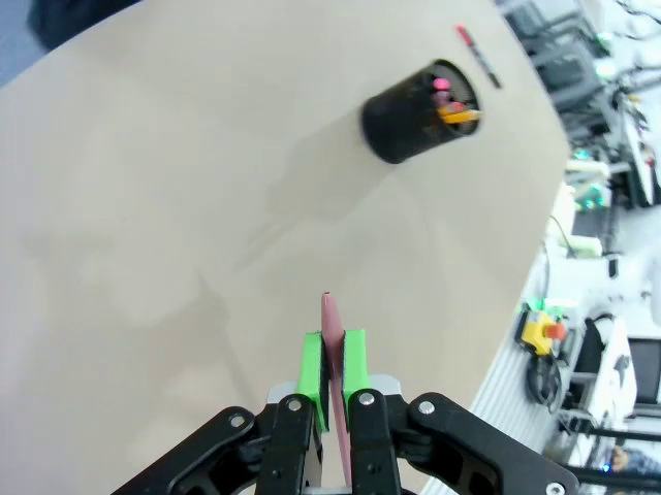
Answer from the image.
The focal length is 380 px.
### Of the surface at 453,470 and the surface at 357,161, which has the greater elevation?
the surface at 453,470

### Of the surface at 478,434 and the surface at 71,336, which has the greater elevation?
the surface at 478,434

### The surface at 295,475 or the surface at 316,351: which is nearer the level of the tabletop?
the surface at 316,351

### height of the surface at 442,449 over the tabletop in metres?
around 0.228 m

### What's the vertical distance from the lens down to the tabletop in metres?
around 0.293 m

